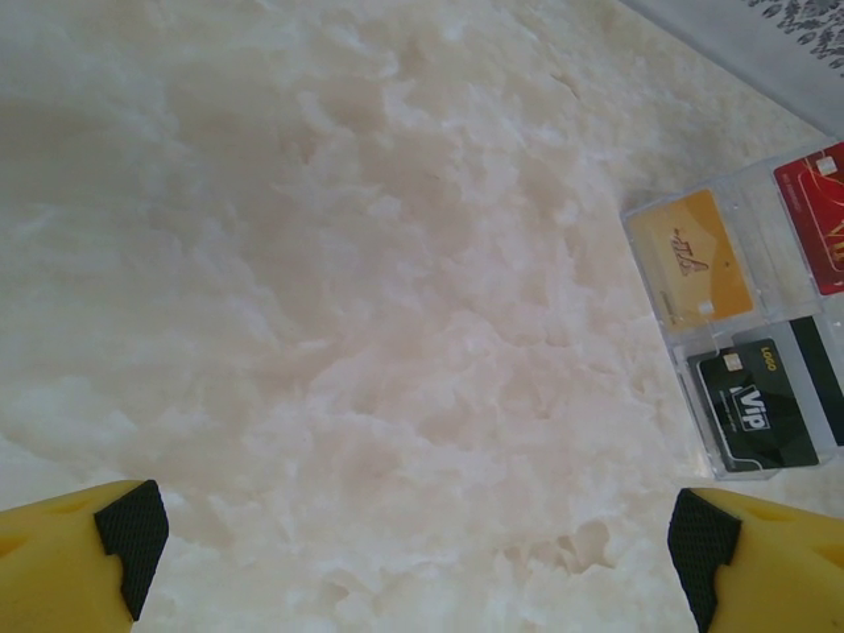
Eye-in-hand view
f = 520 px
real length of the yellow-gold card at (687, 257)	8.4cm
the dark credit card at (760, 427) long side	8.4cm
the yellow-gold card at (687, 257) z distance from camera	35.1cm
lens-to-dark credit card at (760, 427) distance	34.3cm
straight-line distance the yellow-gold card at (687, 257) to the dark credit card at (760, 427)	12.3cm
